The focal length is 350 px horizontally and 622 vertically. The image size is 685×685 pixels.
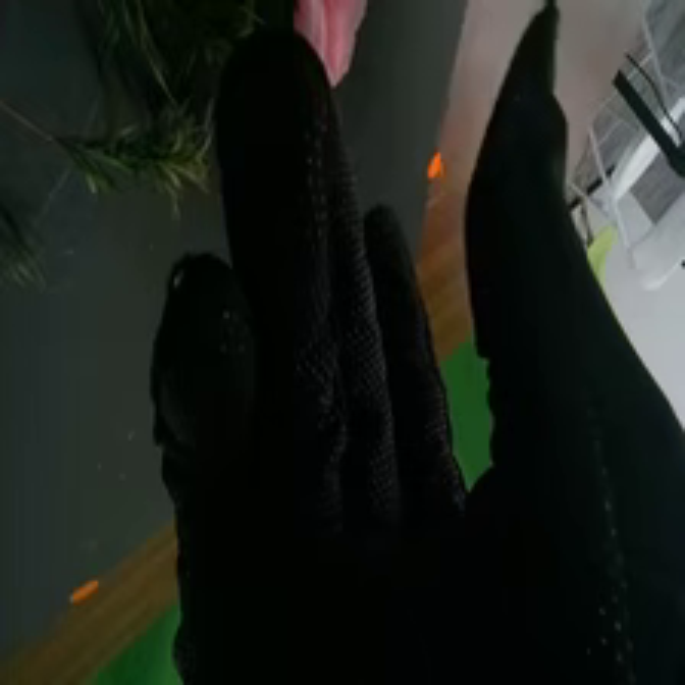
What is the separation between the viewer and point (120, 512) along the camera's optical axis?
24.3cm

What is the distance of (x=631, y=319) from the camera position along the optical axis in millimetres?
2322

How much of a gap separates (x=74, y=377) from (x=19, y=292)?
3.9 centimetres

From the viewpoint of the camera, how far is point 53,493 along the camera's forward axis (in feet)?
0.657

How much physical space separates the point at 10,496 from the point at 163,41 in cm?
17.0

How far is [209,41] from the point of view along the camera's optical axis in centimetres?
12.3

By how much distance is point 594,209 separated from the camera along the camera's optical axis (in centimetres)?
219.0

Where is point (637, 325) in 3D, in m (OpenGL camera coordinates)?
(1.969, 0.056, -2.313)

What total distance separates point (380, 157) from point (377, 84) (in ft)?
0.102

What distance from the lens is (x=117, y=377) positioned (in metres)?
0.186

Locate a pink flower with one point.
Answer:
[331, 35]

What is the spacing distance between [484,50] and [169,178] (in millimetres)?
189

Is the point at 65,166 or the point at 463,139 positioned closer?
the point at 65,166

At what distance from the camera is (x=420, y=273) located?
31.7 cm

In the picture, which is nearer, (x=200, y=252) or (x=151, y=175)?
(x=151, y=175)

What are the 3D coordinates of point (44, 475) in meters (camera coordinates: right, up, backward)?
(-0.167, -0.042, -0.190)

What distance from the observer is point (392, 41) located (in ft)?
0.575

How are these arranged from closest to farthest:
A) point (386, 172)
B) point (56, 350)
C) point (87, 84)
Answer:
point (87, 84) < point (56, 350) < point (386, 172)
